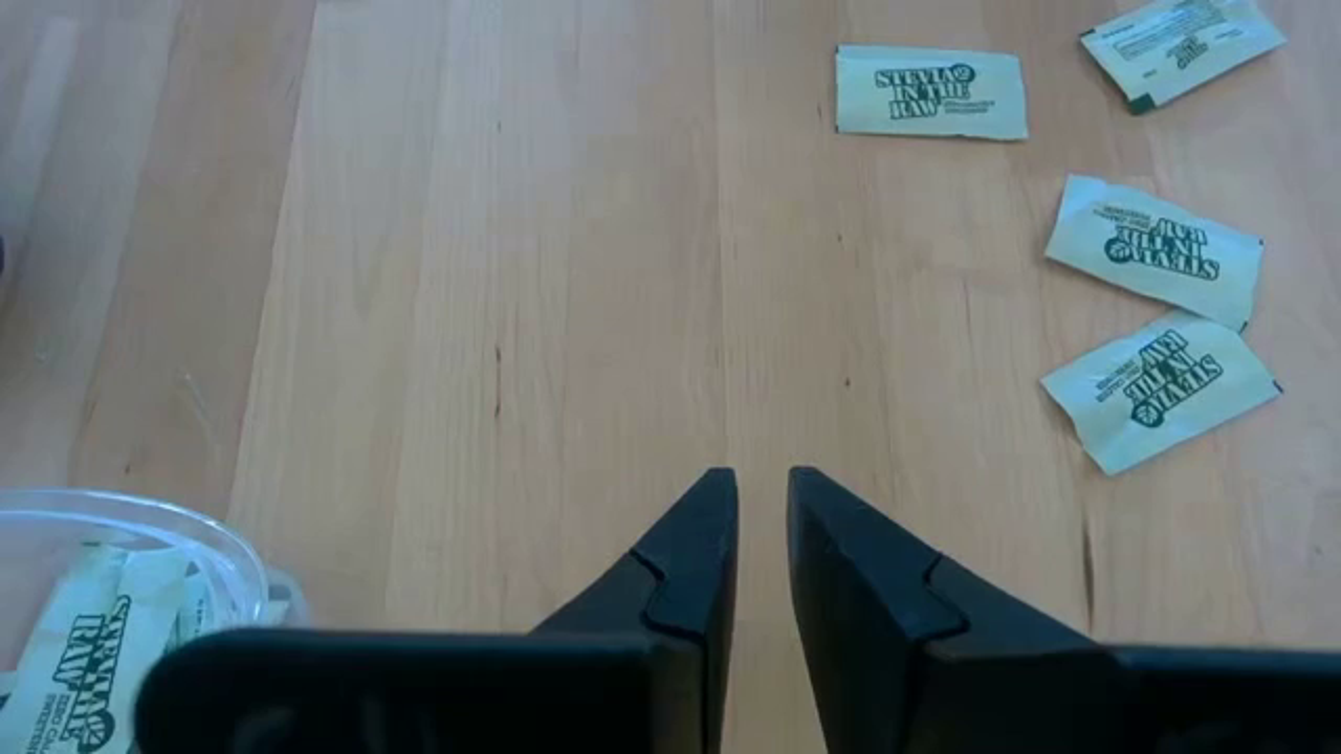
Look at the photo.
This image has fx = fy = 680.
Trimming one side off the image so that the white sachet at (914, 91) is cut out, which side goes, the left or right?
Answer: right
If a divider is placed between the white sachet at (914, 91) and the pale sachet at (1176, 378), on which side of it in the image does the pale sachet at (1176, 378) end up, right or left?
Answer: right
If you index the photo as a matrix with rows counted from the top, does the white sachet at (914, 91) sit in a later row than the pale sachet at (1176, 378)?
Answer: no
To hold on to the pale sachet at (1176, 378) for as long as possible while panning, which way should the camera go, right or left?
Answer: right
